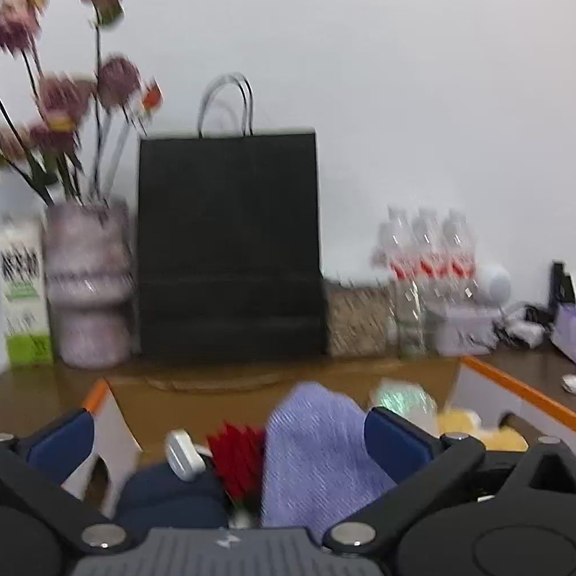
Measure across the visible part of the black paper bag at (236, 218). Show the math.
Real span: about 24.3 cm
Endpoints: (138, 223), (318, 214)
Span in pixels = sqrt((318 - 138)^2 + (223 - 214)^2) = 180 px
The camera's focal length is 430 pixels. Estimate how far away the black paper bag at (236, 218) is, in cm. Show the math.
Distance from the camera = focal length * real span / span in pixels = 430 * 24.3 / 180 = 58.0 cm
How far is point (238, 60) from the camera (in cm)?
61.7
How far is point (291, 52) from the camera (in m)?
0.62
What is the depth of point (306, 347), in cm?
58.5
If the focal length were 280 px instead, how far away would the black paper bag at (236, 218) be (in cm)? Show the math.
Distance from the camera = focal length * real span / span in pixels = 280 * 24.3 / 180 = 37.8 cm
